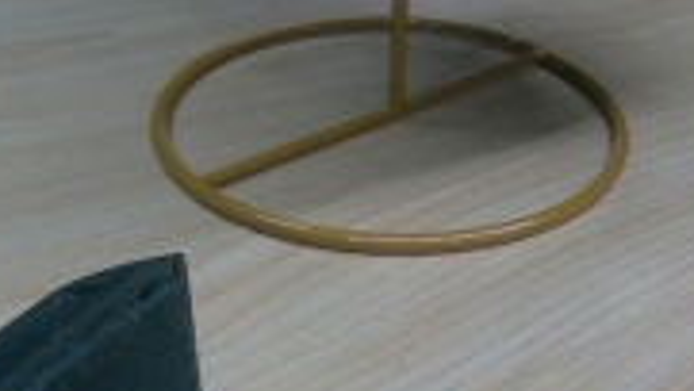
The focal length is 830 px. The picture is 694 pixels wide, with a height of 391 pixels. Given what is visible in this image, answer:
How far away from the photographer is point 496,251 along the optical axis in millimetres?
228

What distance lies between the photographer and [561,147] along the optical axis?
0.276 meters

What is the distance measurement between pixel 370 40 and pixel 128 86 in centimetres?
9.7

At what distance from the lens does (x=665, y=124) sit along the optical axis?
0.289 m

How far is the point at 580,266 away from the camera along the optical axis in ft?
0.721

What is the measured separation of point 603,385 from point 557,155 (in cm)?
10.6

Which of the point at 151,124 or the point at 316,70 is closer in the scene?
the point at 151,124

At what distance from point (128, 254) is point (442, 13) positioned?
0.202 m

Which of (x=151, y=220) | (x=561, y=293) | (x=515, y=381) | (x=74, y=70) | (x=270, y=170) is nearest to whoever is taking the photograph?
(x=515, y=381)

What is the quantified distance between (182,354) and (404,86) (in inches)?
8.57

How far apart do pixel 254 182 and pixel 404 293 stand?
0.068 meters

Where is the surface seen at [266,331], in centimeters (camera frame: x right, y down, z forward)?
(-1.8, 3.3, 20.3)

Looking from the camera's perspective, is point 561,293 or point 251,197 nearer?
point 561,293

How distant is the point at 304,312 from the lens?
0.684 ft

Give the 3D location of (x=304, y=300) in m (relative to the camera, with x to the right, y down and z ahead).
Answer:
(-0.010, 0.027, 0.212)

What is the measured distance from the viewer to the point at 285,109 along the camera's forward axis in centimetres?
29.9

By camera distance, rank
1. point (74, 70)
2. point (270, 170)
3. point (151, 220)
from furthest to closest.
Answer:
point (74, 70) > point (270, 170) > point (151, 220)

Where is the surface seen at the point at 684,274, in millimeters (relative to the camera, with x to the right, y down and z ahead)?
(93, 21, 216)

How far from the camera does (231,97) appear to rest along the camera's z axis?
0.306m

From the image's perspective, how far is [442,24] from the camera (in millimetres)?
359

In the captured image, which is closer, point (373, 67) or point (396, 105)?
point (396, 105)

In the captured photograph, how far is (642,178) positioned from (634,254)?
0.146 feet

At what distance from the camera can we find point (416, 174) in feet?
0.861
